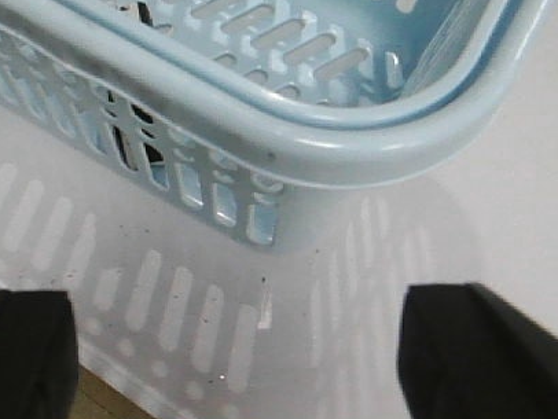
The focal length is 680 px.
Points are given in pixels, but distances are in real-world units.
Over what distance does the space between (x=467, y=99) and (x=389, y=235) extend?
19.2cm

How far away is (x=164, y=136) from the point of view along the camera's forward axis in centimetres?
27.2

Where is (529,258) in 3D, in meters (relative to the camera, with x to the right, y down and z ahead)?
(0.133, 0.026, 0.380)

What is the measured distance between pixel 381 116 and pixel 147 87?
0.213 ft

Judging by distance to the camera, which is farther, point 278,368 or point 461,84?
point 278,368

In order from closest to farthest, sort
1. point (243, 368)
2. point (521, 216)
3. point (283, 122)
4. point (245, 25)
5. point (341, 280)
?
point (283, 122) → point (243, 368) → point (341, 280) → point (521, 216) → point (245, 25)

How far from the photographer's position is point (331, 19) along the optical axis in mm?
422

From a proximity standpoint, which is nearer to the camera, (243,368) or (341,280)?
(243,368)

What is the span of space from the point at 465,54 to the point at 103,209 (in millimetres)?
226

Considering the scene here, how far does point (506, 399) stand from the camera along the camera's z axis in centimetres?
8.8

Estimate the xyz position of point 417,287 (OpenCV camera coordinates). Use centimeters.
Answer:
(2.2, 1.2, 11.0)

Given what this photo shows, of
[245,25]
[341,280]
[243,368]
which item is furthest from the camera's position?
[245,25]

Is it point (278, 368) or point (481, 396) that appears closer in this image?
point (481, 396)

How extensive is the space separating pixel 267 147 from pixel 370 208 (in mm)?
208

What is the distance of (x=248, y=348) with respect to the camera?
0.34m

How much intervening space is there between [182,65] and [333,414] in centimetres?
21.2

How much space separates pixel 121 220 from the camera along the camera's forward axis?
14.23 inches

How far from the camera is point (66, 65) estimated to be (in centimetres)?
19.7

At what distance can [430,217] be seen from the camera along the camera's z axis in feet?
1.26

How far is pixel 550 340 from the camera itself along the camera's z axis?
0.10 metres

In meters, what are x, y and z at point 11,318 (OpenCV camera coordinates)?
(-0.040, 0.016, 0.100)

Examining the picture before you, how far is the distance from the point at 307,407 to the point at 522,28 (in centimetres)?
20.8

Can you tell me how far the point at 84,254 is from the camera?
1.156 ft
